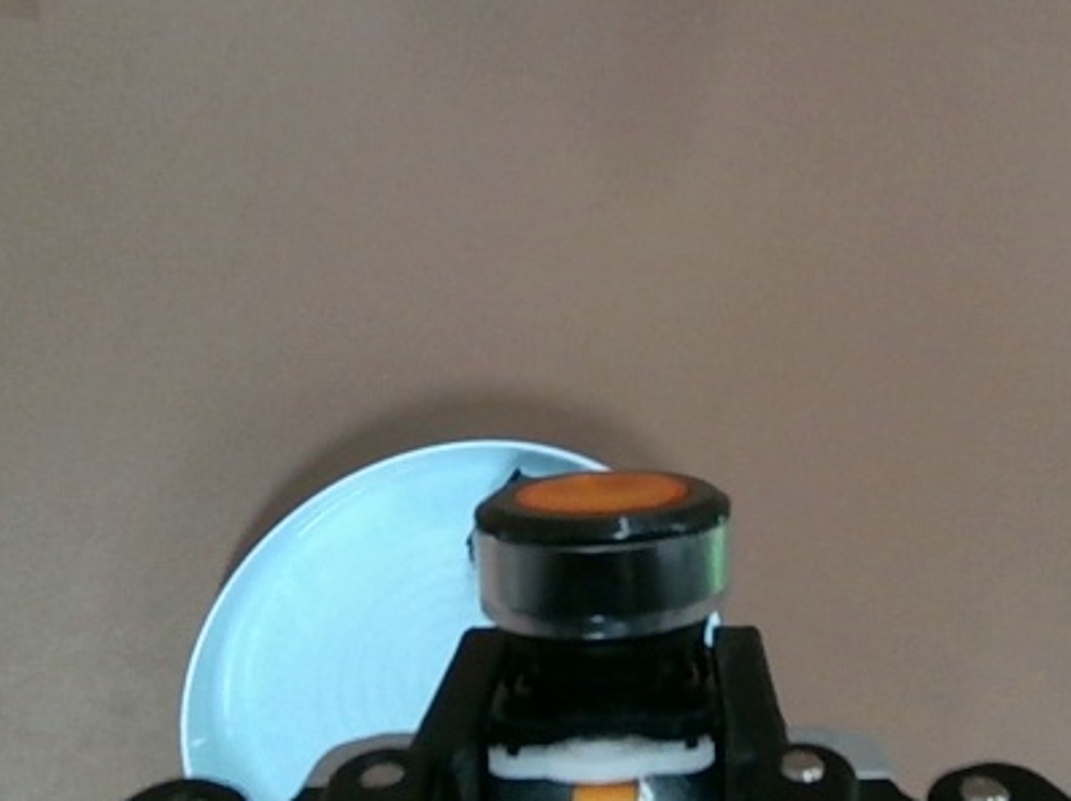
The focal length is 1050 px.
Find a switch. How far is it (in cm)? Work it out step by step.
Position in the image: (608, 554)
Edge pixels: (473, 555), (727, 555)
Span in pixels = 727 − 473 = 254 px
Actual span ≈ 3.4 cm
Depth = focal length × actual span ÷ span in pixels = 1050 × 3.4 ÷ 254 = 14.1 cm
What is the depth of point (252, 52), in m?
0.33
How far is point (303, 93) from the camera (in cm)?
33.2
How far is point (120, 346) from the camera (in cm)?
32.5
